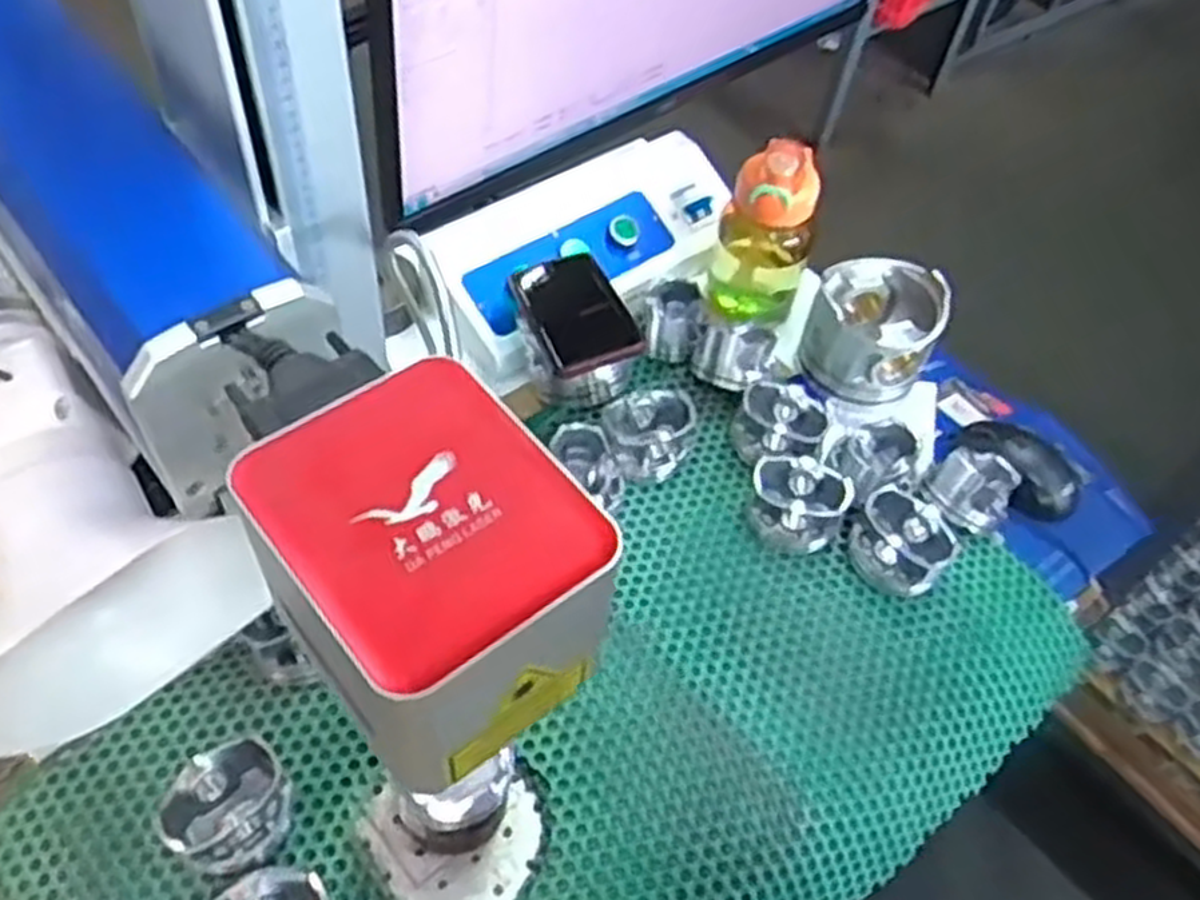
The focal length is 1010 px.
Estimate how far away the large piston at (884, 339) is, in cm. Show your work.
Opposite edges: (803, 329), (945, 329)
Physical span ≈ 13.0 cm
Span in the image = 945 − 803 = 142 px
Depth = focal length × physical span ÷ span in the image = 1010 × 13.0 ÷ 142 = 92.5 cm
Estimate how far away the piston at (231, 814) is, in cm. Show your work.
Opposite edges: (223, 744), (222, 876)
Physical span ≈ 8.1 cm
Span in the image = √((223 − 222)² + (876 − 744)²) = 132 px
Depth = focal length × physical span ÷ span in the image = 1010 × 8.1 ÷ 132 = 62.0 cm
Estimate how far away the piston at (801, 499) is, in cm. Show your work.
Opposite edges: (747, 505), (851, 505)
Physical span ≈ 8.2 cm
Span in the image = 851 − 747 = 104 px
Depth = focal length × physical span ÷ span in the image = 1010 × 8.2 ÷ 104 = 79.6 cm
